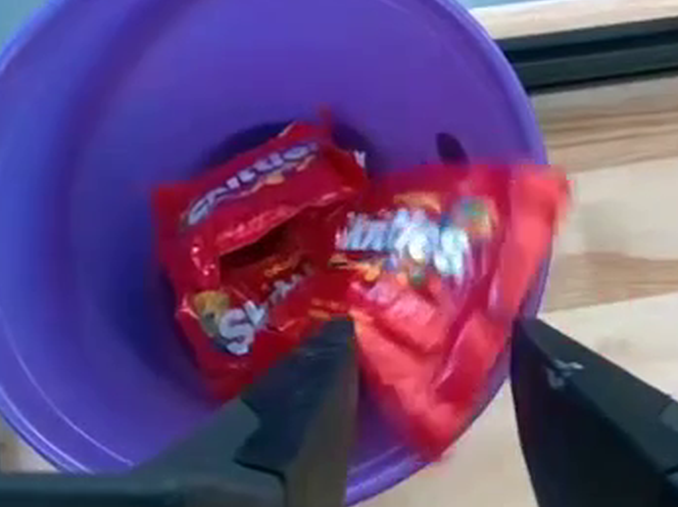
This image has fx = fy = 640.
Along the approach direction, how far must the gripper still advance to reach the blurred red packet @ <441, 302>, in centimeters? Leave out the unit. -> 4
